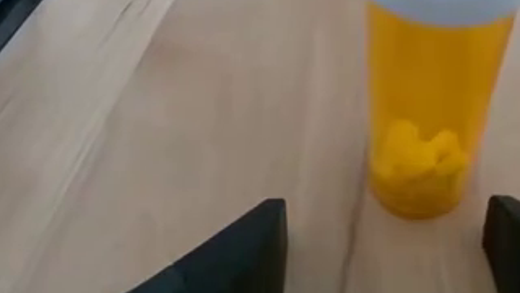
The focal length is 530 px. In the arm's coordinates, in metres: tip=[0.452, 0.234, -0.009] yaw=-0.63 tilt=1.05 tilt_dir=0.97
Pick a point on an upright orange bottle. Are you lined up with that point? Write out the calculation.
Upright orange bottle: at (446, 52)
Where the gripper would land if lowered straight down: (387, 217)
Offset right in the picture ≈ 0.006 m
Offset up in the picture ≈ -0.003 m
Picture right, in the arm's axes = (cos(yaw), sin(yaw)) = (cos(-0.63), sin(-0.63)) = (0.808, -0.589)
Picture up, in the arm's axes = (-sin(yaw), cos(yaw)) = (0.589, 0.808)
Move = offset right · picture right + offset up · picture up = 0.006 · (0.808, -0.589) + (-0.003) · (0.589, 0.808) = (0.003, -0.006) m
Goal = tip + move = (0.452, 0.234) + (0.003, -0.006) = (0.455, 0.228) m
Distance to move = √(0.003² + (-0.006)²) = 0.007 m
Lined up (within 0.02 m)? 0.007 < 0.02, so yes
